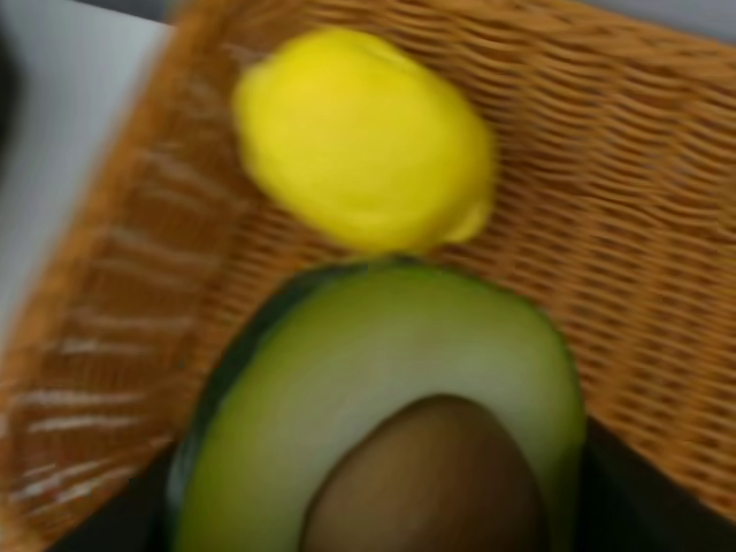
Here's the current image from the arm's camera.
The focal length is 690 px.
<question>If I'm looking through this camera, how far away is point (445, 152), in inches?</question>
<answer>~8.0 inches</answer>
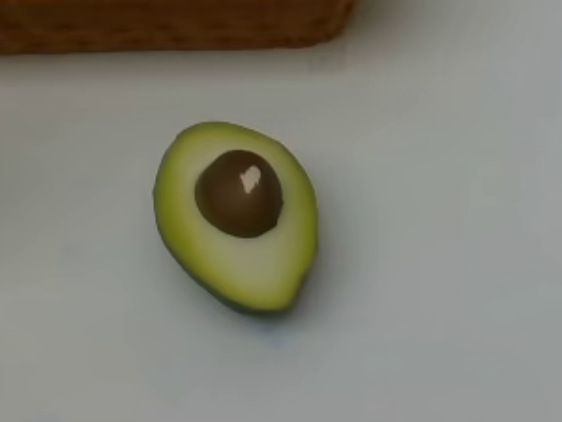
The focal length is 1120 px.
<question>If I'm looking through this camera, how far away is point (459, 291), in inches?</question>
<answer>~18.0 inches</answer>
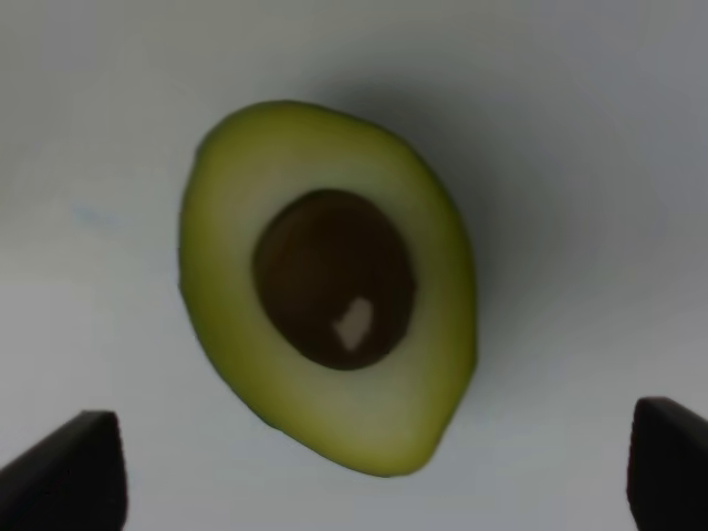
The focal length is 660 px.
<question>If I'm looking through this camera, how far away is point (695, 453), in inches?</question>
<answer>~3.8 inches</answer>
